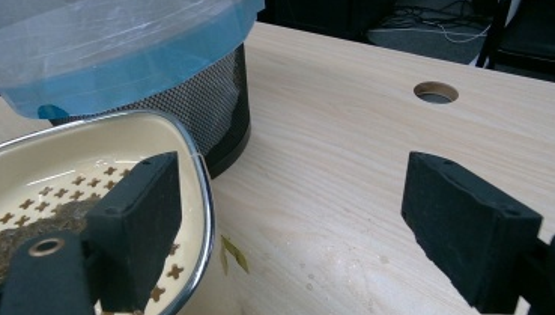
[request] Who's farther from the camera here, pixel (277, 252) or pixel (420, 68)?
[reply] pixel (420, 68)
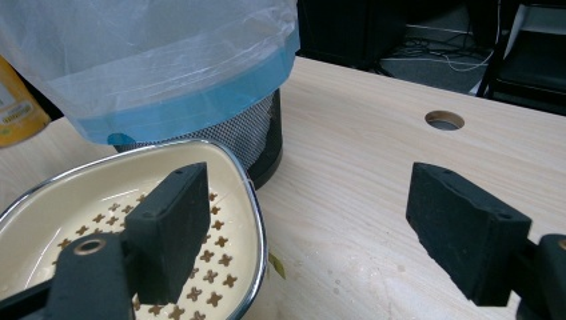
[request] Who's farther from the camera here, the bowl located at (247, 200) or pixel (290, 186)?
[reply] pixel (290, 186)
